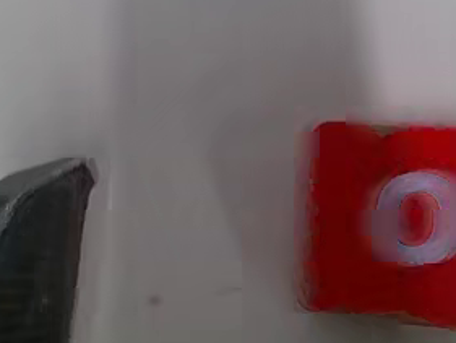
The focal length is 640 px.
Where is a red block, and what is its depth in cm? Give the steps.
Position in the image: (401, 208)
Edges: (398, 315), (407, 127)
Apparent size = √((407 − 398)² + (315 − 127)²) = 188 px
Actual size ≈ 2.7 cm
Distance from the camera = focal length × actual size / apparent size = 640 × 2.7 / 188 = 9.2 cm
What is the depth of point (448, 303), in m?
0.088
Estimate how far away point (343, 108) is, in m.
0.111
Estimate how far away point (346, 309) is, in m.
0.091
